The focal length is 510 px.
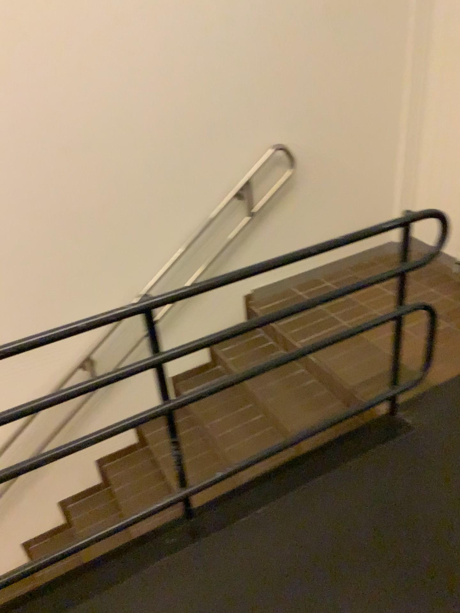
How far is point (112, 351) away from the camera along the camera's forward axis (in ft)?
8.99

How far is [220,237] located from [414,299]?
117 centimetres

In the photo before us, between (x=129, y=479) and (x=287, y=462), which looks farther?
(x=129, y=479)

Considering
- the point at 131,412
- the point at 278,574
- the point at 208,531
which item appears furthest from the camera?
the point at 131,412

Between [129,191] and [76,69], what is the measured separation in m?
0.58

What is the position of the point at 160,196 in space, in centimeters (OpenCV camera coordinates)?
(-35, -52, 256)

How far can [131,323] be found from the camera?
275 centimetres

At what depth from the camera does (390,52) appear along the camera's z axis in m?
2.83

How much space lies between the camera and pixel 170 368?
9.84 feet

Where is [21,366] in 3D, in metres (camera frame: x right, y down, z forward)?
(-1.05, 0.34, 2.56)

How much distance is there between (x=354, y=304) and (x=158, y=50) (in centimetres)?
161

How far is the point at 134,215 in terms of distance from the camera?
2529 mm

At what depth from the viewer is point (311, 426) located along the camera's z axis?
1940 millimetres

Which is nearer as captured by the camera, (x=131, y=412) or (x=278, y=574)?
(x=278, y=574)

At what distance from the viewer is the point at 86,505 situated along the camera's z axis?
3021mm

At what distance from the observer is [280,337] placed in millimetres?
2795

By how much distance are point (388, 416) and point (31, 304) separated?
68.0 inches

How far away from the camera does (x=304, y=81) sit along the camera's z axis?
266 centimetres

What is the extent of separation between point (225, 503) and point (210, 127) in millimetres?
1744

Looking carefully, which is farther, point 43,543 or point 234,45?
point 43,543

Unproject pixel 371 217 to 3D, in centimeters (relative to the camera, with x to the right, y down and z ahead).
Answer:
(91, -52, 323)

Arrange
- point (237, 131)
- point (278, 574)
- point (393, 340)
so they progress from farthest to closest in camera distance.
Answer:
point (237, 131) → point (393, 340) → point (278, 574)

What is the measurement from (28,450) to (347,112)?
252 cm
